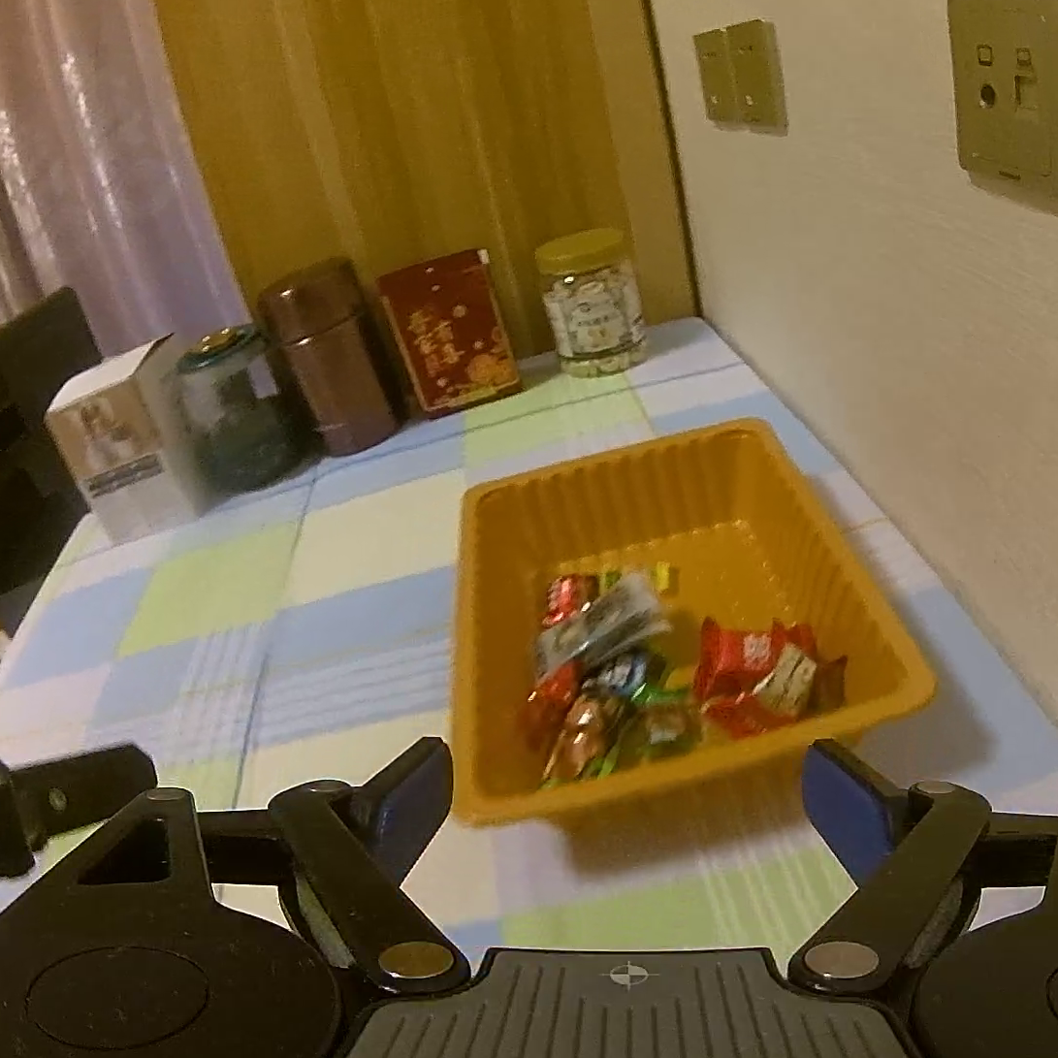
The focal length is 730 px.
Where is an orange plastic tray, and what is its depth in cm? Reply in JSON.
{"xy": [718, 503], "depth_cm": 50.6}
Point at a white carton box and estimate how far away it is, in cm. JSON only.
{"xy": [114, 420], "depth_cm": 60.9}
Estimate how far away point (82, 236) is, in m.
1.217
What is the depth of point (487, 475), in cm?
63.8
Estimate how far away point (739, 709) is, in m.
0.349
